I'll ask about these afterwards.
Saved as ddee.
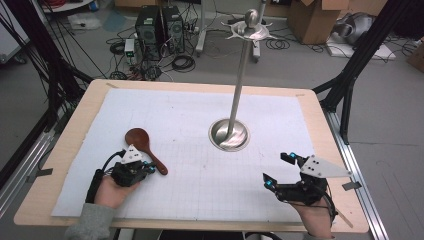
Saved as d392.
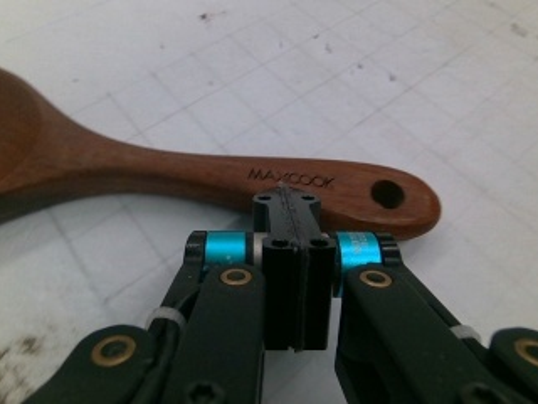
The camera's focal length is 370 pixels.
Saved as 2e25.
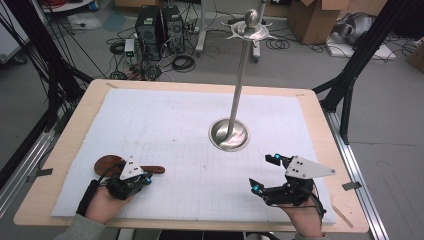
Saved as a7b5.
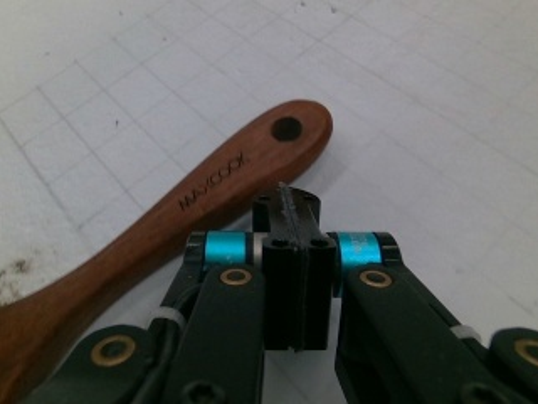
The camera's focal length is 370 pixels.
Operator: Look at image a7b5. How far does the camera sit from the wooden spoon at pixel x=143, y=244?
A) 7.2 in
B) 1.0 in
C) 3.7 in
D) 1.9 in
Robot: C
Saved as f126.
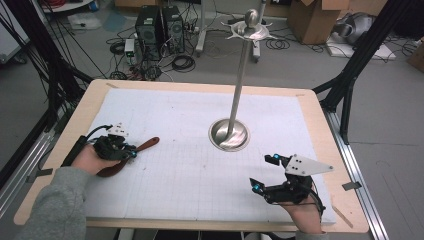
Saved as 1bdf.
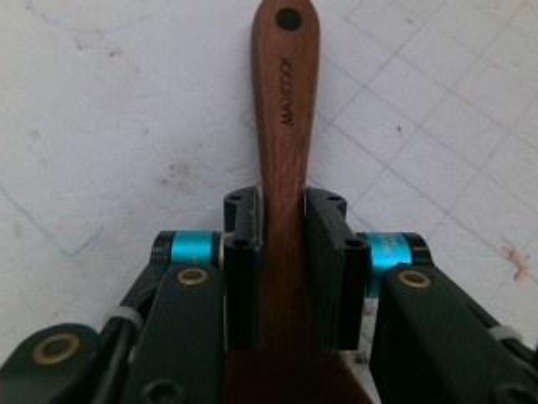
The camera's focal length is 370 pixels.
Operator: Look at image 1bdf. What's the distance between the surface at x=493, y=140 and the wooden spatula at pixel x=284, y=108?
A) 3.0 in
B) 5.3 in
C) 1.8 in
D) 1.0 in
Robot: A
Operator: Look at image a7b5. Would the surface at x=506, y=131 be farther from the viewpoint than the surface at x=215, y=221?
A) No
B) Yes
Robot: B
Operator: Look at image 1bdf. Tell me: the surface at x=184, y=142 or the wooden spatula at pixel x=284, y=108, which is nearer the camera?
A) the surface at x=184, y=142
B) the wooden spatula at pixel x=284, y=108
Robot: B
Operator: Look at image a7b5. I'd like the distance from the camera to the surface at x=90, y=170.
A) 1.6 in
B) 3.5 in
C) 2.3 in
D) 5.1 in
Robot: D
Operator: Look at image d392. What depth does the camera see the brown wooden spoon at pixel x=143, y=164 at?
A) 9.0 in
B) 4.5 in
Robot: B
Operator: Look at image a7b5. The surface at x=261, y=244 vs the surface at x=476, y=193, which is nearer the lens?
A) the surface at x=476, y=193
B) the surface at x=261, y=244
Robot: B
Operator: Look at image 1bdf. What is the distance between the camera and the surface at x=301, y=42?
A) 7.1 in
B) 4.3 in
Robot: B
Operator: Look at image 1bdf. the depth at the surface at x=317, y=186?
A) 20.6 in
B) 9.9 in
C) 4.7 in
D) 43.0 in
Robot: C
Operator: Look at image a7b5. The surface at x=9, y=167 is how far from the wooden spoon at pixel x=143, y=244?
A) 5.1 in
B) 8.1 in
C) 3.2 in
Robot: C
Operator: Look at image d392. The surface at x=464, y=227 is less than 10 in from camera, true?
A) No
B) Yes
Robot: B
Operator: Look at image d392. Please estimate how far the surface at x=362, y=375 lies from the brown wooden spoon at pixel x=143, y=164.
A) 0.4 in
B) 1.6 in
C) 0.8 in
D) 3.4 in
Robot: D
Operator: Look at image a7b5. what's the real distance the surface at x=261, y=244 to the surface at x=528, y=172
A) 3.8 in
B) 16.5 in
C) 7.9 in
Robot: A
